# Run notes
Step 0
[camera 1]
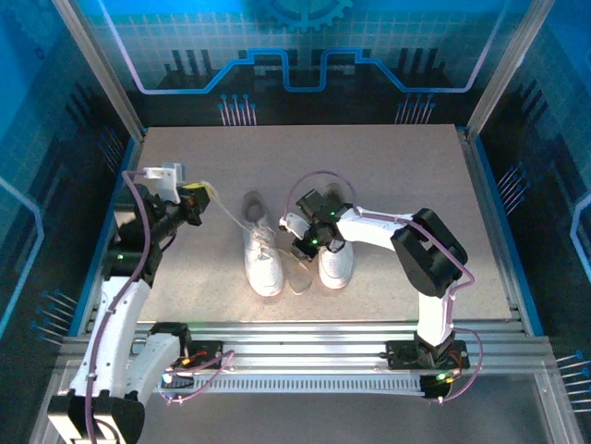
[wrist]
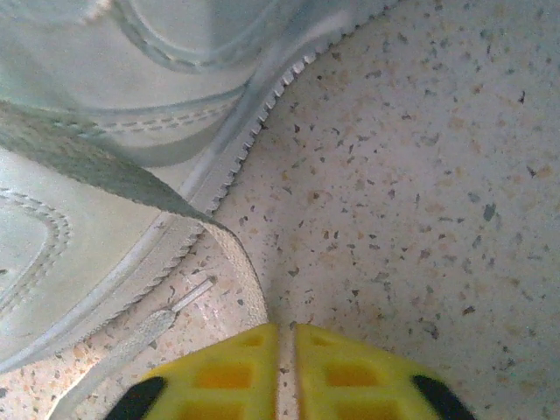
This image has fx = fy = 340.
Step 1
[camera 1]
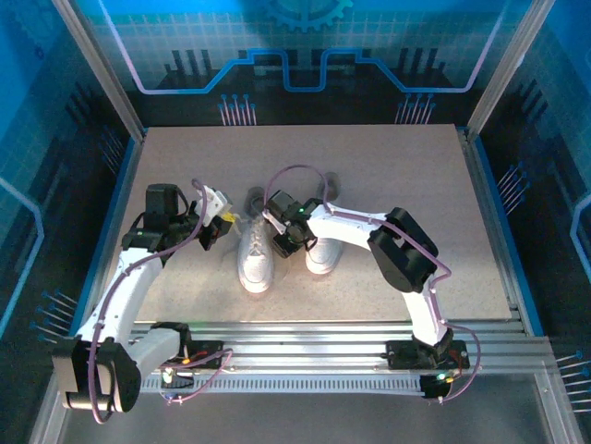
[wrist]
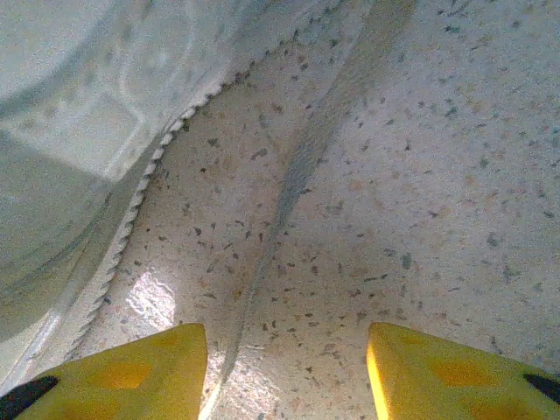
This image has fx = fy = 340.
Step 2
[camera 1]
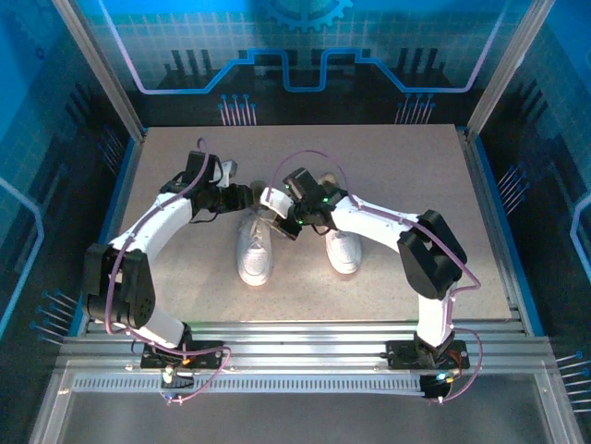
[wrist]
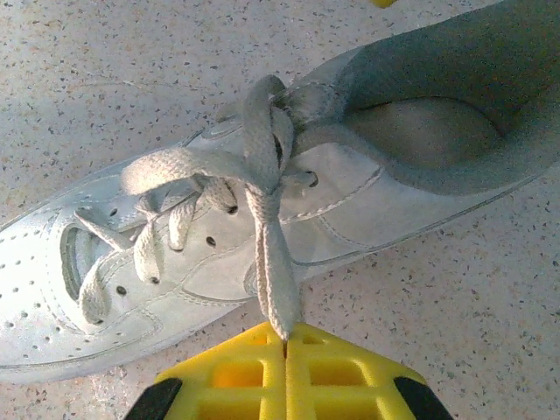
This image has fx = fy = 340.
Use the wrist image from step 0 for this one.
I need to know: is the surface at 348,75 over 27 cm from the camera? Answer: No
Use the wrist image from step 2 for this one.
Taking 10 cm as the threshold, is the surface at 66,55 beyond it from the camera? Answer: Yes
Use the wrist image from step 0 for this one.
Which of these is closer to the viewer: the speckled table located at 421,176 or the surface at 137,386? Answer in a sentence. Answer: In the comparison between the speckled table located at 421,176 and the surface at 137,386, the closer to the camera is the surface at 137,386.
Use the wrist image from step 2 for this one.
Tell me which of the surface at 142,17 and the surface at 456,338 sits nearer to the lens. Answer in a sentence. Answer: The surface at 142,17 and the surface at 456,338 differ in depth, and the closer of them is the surface at 456,338.
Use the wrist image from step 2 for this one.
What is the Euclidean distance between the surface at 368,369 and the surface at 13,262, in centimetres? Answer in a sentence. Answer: The 3D distance between the surface at 368,369 and the surface at 13,262 comes to 13.9 cm.
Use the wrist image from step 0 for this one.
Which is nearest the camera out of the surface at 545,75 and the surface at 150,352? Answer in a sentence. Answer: Of the surface at 545,75 and the surface at 150,352, nearest the camera position is the surface at 545,75.
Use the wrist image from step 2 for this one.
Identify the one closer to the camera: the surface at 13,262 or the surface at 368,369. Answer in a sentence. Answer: Between the surface at 13,262 and the surface at 368,369, the one that comes first in depth is the surface at 368,369.
